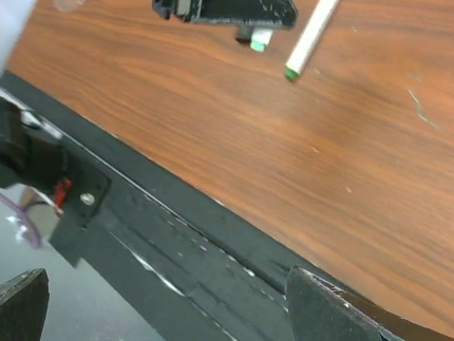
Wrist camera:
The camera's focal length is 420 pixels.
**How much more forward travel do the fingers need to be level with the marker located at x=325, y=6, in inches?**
13.0 in along the approach axis.

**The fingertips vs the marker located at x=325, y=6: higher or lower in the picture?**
In the picture, the fingertips appear lower than the marker located at x=325, y=6.

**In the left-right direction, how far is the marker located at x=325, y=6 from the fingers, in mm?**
Probably 149 mm to the right.

